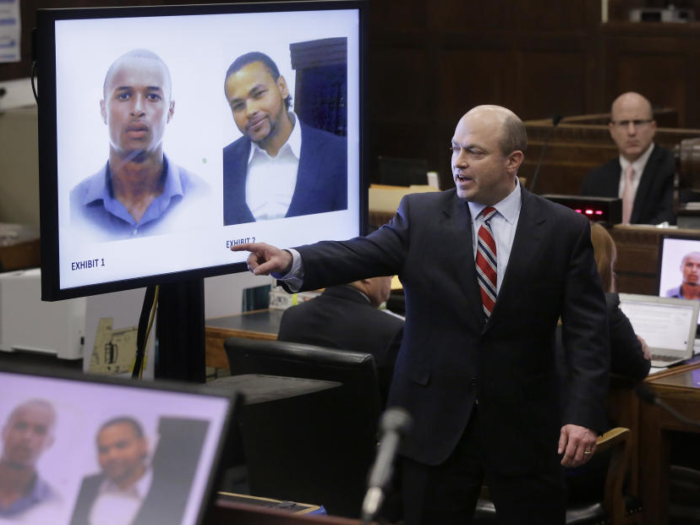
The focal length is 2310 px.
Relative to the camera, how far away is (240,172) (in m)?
4.93

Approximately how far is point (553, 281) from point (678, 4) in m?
14.2

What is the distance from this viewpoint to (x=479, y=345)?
16.8 ft

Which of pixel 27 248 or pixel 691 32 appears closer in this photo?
pixel 27 248

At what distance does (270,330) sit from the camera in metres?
8.27

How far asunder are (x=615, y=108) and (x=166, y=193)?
24.6 feet

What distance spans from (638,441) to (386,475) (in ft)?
16.2

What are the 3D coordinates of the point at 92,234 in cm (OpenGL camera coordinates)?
(-49, 5, -440)

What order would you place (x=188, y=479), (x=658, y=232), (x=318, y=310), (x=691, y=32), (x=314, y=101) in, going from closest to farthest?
(x=188, y=479), (x=314, y=101), (x=318, y=310), (x=658, y=232), (x=691, y=32)

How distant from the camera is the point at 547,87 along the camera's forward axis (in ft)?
62.2

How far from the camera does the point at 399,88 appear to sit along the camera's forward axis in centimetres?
2047

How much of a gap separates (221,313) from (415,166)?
3.97 feet

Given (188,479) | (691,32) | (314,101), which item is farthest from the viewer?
(691,32)

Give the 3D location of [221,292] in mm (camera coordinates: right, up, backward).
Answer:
(-502, -116, -9060)

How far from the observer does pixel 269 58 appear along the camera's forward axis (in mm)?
5025

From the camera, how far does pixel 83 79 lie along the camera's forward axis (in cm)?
426

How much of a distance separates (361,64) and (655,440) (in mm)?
2031

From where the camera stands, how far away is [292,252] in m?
4.93

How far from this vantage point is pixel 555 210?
525cm

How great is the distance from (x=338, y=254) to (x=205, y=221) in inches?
17.0

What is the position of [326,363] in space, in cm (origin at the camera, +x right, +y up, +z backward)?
(-6, -25, -578)

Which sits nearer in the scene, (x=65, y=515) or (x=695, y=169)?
(x=65, y=515)

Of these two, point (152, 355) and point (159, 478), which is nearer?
point (159, 478)
